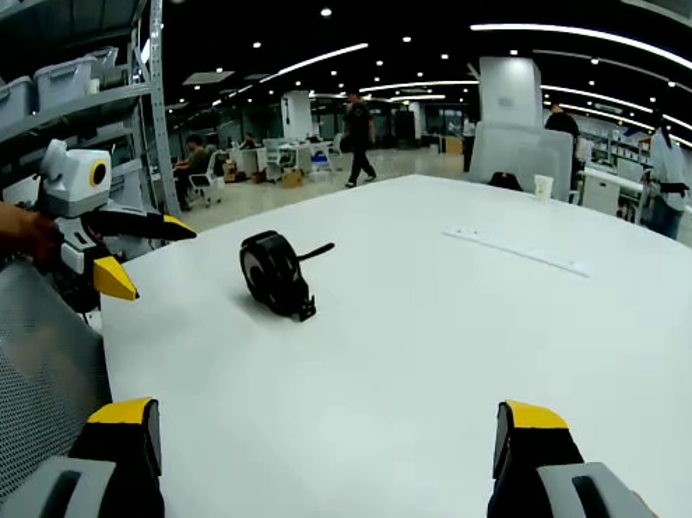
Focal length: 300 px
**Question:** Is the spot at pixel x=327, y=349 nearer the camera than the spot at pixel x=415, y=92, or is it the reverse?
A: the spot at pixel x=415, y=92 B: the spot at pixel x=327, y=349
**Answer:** B

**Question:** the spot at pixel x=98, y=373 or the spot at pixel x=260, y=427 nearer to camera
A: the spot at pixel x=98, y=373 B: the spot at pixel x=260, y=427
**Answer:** B

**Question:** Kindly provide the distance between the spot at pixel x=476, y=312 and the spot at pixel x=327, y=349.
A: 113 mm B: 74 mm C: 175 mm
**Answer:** C

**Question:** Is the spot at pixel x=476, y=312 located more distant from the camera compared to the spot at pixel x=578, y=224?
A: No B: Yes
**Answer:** A

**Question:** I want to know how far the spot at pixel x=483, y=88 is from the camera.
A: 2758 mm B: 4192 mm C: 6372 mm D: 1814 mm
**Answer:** B

